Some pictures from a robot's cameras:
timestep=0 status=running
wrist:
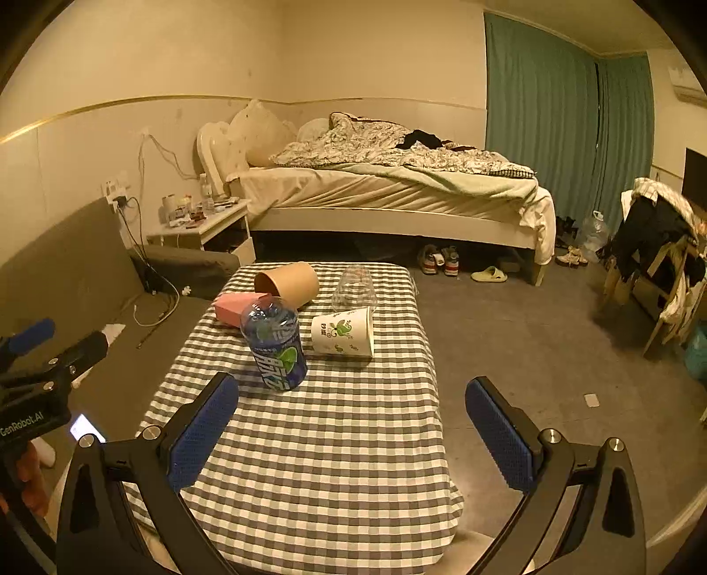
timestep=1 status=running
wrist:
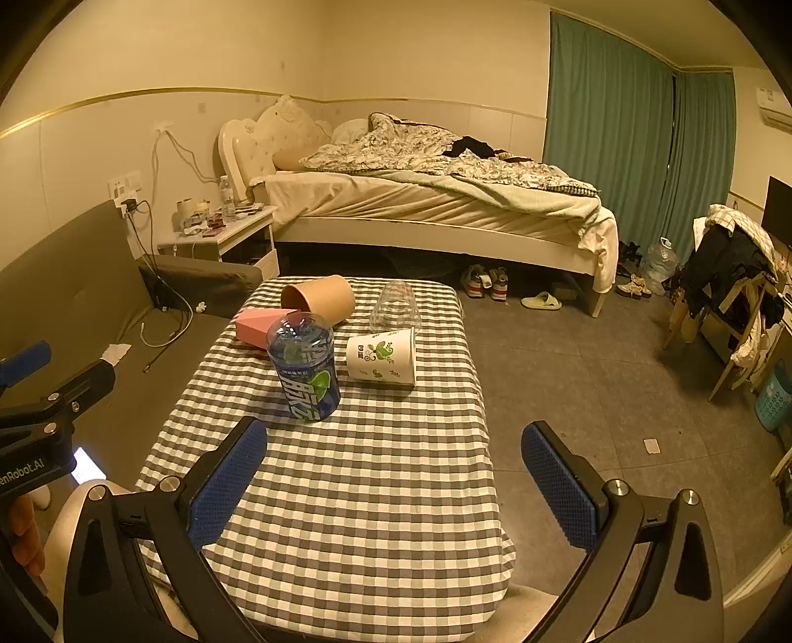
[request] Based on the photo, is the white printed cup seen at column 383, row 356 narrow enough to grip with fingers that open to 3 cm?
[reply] Nope.
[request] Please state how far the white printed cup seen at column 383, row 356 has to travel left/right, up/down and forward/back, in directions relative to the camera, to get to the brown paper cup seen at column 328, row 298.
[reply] Left by 8.3 cm / up by 7.7 cm / forward by 7.9 cm.
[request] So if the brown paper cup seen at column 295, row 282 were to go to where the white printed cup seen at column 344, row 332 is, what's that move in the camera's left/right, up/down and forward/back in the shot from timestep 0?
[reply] Right by 8.4 cm / down by 7.1 cm / back by 8.4 cm.
